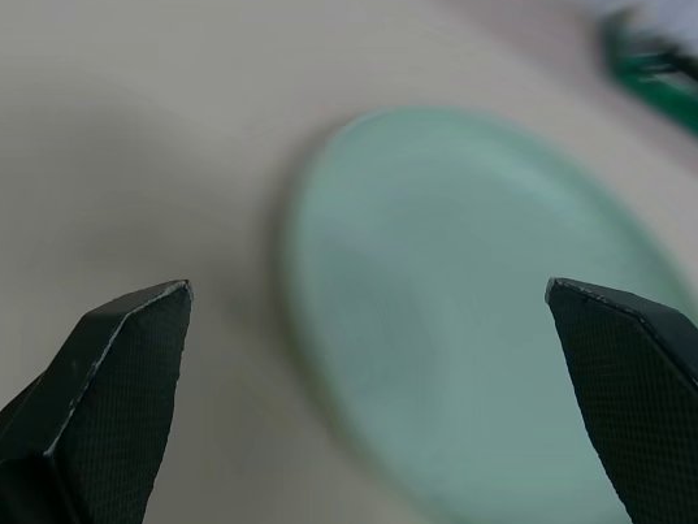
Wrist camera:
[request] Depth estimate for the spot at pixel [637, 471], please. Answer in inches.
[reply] 3.0
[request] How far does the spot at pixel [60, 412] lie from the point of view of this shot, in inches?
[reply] 2.3
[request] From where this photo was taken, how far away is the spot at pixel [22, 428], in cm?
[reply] 5.7
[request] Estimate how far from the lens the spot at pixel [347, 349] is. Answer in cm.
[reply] 16.8
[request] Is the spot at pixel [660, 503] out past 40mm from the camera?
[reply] yes
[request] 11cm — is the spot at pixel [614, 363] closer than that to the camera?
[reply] yes
